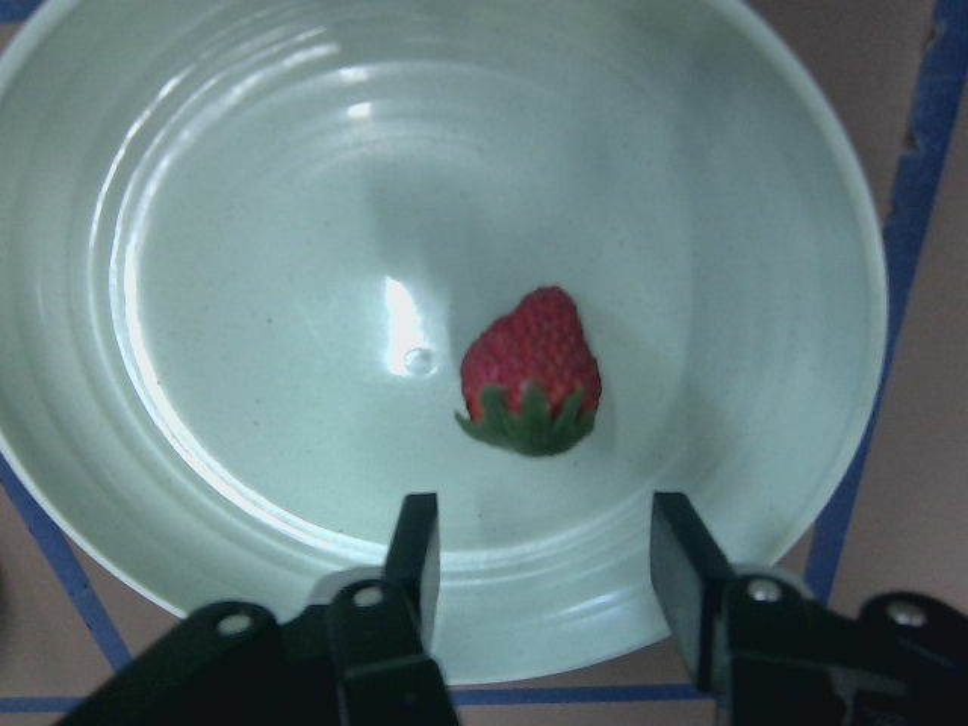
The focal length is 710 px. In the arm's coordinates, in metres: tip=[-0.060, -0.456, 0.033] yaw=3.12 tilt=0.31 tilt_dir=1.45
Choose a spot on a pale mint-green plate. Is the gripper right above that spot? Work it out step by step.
Pale mint-green plate: at (274, 204)
Spot straight below the gripper: (545, 454)
Error right in the image ≈ -0.057 m
Error up in the image ≈ 0.069 m
Image right, in the arm's axes = (cos(yaw), sin(yaw)) = (cos(3.12), sin(3.12)) = (-1.000, 0.022)
Image up, in the arm's axes = (-sin(yaw), cos(yaw)) = (-0.022, -1.000)
Move = error right · image right + error up · image up = -0.057 · (-1.000, 0.022) + 0.069 · (-0.022, -1.000) = (0.055, -0.070) m
Goal = tip + move = (-0.060, -0.456) + (0.055, -0.070) = (-0.005, -0.526) m
Distance to move = √(0.055² + (-0.070)²) = 0.089 m
Lined up (within 0.02 m)? 0.089 ≥ 0.02, so no
